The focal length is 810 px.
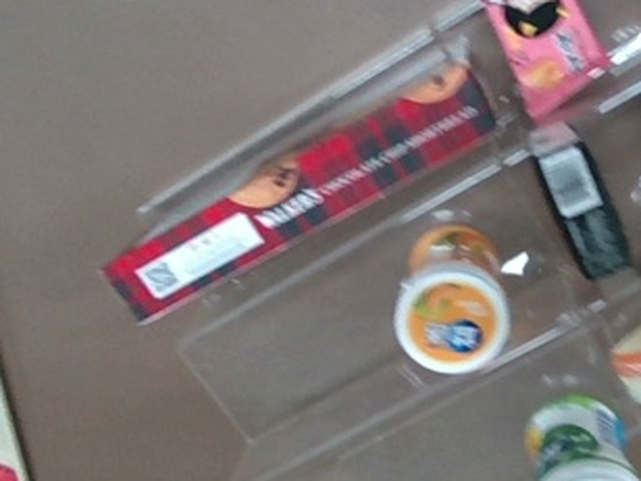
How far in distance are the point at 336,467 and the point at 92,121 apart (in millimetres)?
291

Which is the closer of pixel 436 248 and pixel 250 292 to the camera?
pixel 436 248

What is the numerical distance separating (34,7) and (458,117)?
308 mm

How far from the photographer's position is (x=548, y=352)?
0.41m

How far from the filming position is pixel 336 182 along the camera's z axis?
442 millimetres

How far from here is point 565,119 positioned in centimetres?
44.5

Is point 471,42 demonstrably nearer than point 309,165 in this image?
No

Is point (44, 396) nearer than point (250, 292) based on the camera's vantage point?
No

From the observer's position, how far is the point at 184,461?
2.136 ft

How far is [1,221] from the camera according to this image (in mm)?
616

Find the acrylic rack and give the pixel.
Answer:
(417, 425)

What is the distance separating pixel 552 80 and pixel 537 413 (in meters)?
0.19

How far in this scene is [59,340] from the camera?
0.64m

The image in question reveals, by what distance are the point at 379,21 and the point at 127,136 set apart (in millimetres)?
191

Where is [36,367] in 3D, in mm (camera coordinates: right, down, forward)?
(-209, 95, 648)

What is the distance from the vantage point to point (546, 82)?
45.1cm

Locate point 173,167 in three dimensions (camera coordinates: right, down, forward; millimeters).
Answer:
(-98, -50, 579)

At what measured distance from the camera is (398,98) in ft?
1.39
